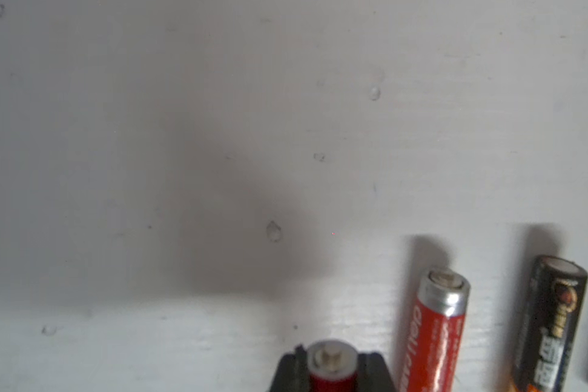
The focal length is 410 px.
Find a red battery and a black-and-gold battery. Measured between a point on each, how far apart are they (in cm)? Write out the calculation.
Red battery: at (442, 295), depth ≈ 10.9 cm
Black-and-gold battery: at (555, 291), depth ≈ 11.4 cm
Offset across the image ≈ 3.3 cm
Depth offset = 11.4 − 10.9 = 0.5 cm
Total distance = √(offset across the image² + depth offset²) = √(3.3² + 0.5²) = 3.3 cm
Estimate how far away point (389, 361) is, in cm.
12.3
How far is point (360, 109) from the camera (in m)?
0.109
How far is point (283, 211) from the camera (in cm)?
11.1
